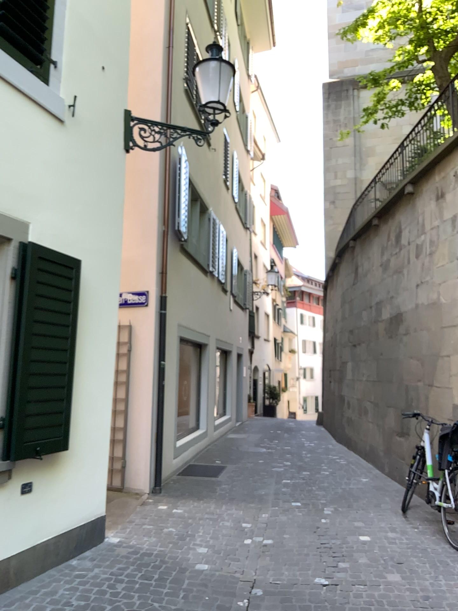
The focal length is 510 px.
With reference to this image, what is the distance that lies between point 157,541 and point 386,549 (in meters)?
2.01

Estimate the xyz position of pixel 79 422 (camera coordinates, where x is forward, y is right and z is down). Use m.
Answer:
(4.34, -1.28, 1.00)

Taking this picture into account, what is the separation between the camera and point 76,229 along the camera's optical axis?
436 cm

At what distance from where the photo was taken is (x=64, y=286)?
3986mm

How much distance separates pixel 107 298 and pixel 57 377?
42.5 inches

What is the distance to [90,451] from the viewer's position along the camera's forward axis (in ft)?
14.8

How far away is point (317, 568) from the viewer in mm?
4094

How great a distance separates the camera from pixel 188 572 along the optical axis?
13.0ft

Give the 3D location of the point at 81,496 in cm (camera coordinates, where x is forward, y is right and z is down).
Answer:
(433, -126, 163)

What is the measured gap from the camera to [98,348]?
4.59m

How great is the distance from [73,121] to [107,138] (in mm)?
634

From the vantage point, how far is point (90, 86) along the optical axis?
4594 mm

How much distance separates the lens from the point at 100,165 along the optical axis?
480cm

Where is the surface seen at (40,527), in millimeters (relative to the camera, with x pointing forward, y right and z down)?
(3850, -1420, 1677)

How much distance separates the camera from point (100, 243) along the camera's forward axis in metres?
4.73

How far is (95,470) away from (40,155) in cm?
270
